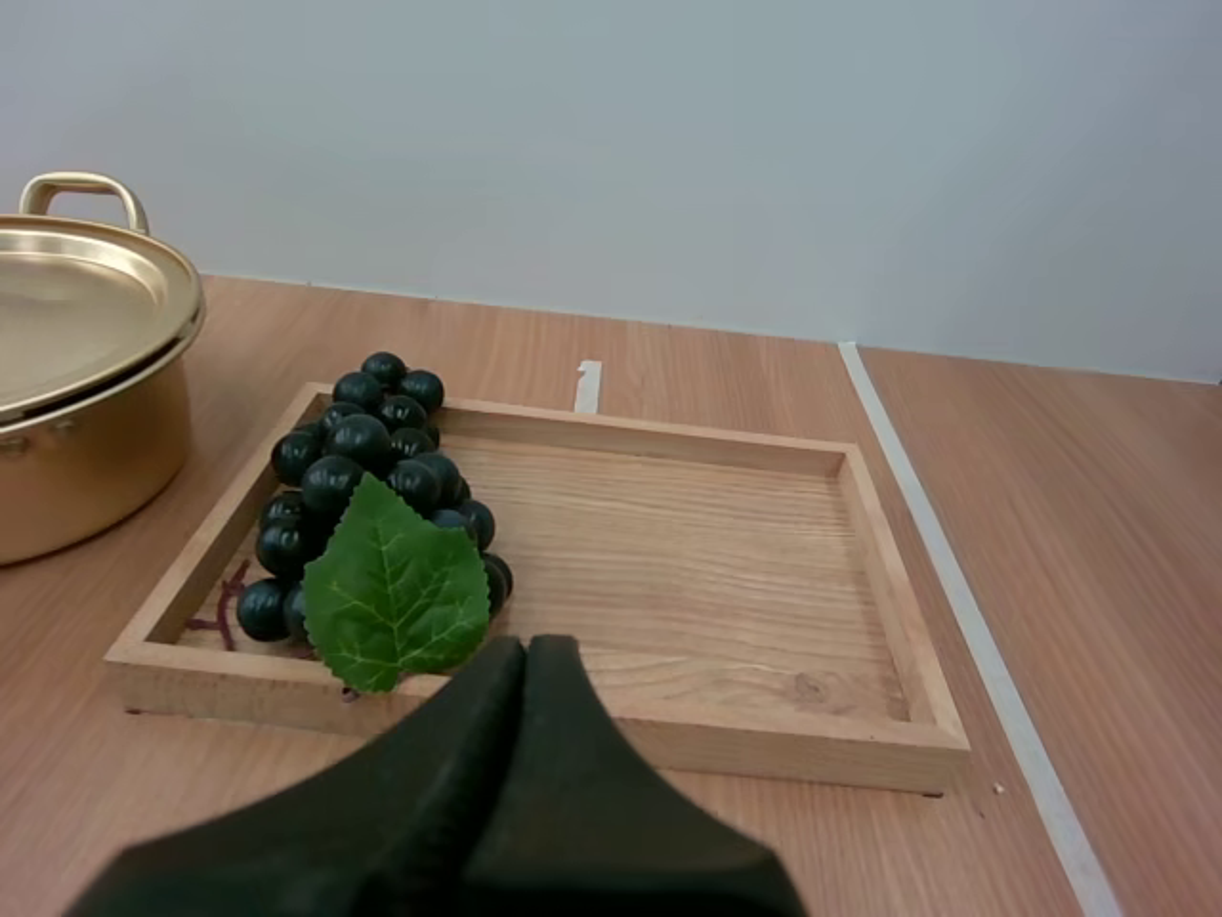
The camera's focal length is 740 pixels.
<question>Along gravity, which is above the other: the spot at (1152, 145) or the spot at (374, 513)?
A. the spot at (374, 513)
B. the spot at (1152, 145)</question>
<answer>B. the spot at (1152, 145)</answer>
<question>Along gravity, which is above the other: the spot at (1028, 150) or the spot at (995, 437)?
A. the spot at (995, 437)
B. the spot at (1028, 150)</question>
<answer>B. the spot at (1028, 150)</answer>
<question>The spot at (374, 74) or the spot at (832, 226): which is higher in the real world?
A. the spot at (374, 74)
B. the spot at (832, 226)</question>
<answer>A. the spot at (374, 74)</answer>
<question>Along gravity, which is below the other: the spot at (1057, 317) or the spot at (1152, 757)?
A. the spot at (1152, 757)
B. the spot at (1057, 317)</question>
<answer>A. the spot at (1152, 757)</answer>
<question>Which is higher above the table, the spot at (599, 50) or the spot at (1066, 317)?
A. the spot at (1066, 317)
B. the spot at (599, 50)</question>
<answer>B. the spot at (599, 50)</answer>
